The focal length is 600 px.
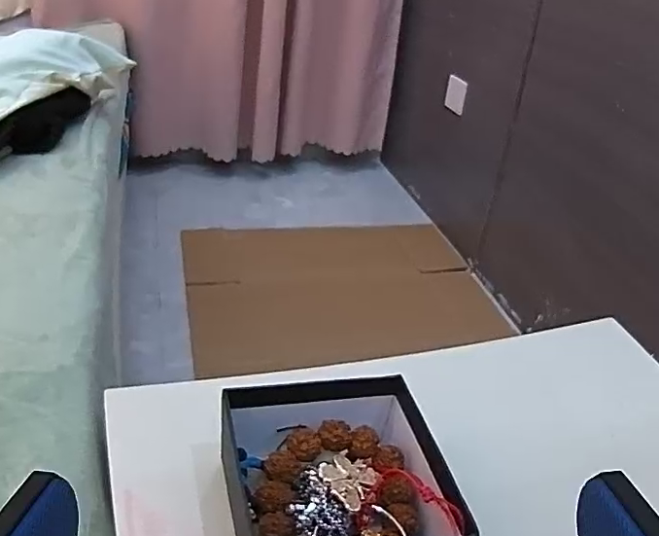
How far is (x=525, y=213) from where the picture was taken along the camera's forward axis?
1.220 metres

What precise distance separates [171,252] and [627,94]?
102.2cm

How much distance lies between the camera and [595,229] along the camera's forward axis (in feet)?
3.304

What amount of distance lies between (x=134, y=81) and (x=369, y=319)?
0.941 m

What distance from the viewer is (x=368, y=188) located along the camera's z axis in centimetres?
178.3

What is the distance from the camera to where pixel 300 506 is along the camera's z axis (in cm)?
28.2

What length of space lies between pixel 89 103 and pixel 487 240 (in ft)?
3.019

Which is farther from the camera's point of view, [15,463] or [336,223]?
[336,223]

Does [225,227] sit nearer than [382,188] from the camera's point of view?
Yes

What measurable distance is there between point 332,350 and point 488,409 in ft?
2.416

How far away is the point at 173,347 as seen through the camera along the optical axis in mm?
1086

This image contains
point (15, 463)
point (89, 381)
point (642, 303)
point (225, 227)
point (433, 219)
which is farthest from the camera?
point (433, 219)

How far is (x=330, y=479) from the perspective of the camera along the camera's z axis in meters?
0.292

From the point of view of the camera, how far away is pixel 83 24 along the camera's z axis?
1403 mm

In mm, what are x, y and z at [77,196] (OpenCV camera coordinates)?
(-279, -81, 622)

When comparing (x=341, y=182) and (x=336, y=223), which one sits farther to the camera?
(x=341, y=182)

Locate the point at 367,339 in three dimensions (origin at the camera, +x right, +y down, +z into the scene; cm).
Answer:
(7.6, 14.1, 116.9)

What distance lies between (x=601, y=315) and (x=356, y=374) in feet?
2.437

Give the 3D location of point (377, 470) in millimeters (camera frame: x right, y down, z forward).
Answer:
(26, 108, 308)

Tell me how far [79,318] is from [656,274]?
2.752 feet

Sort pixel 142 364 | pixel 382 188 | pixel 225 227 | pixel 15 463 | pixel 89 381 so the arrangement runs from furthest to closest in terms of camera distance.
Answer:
1. pixel 382 188
2. pixel 225 227
3. pixel 142 364
4. pixel 89 381
5. pixel 15 463

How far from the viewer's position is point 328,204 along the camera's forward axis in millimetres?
1654

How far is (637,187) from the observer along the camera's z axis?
901 mm
